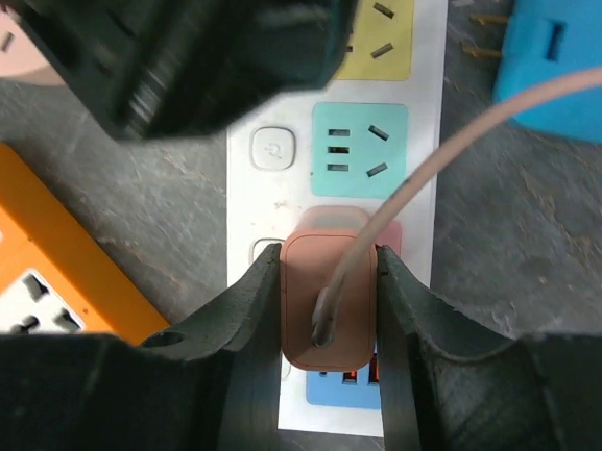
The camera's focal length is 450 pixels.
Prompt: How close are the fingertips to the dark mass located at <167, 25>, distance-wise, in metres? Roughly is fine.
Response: 0.10 m

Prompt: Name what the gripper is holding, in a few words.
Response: a salmon-pink plug with a cord

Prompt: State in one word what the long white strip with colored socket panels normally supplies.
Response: Electricity

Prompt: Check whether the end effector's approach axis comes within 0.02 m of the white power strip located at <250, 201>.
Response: No

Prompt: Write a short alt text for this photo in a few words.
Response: Gripper holding a plug over a power strip

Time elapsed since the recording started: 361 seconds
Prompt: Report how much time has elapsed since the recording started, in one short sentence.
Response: 361 seconds have elapsed since the recording started.

